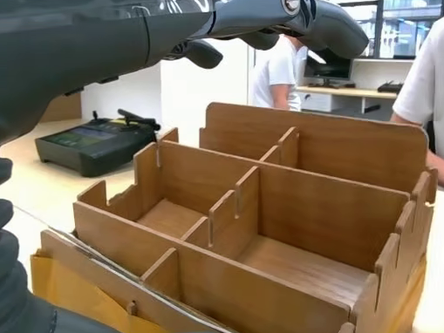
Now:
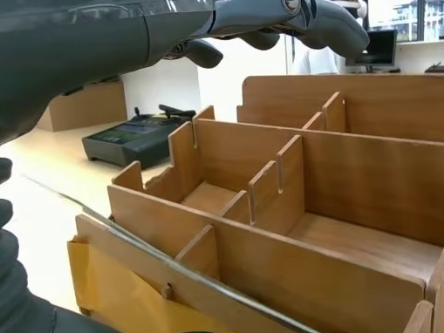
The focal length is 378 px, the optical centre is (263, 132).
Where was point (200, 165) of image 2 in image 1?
[161, 183]
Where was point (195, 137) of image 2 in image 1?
[159, 157]
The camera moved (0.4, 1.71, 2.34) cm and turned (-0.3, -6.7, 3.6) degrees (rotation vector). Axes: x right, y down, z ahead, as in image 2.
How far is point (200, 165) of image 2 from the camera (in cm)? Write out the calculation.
Match in image 1: (161, 183)
Lens distortion: small
Corrected for the turn = (161, 183) rotated by (0.3, 6.7, -3.6) degrees = (210, 185)
Parallax in y = 185 - 165 = 20 px
Pixels from centre = 185 - 132 = 53 px
Depth = (focal length · move down - pixels from centre · move ahead) / parallax = (378 · 1.71 - 53 · 2.34) / 20 = (646.38 - 124.02) / 20 = 522.36 / 20 = 26.1 cm
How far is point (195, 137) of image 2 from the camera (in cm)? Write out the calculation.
Match in image 1: (159, 157)
Lens distortion: small
Corrected for the turn = (159, 157) rotated by (0.3, 6.7, -3.6) degrees = (207, 159)
Parallax in y = 159 - 137 = 22 px
Pixels from centre = 159 - 132 = 27 px
Depth = (focal length · move down - pixels from centre · move ahead) / parallax = (378 · 1.71 - 27 · 2.34) / 22 = (646.38 - 63.18) / 22 = 583.2 / 22 = 26.5 cm
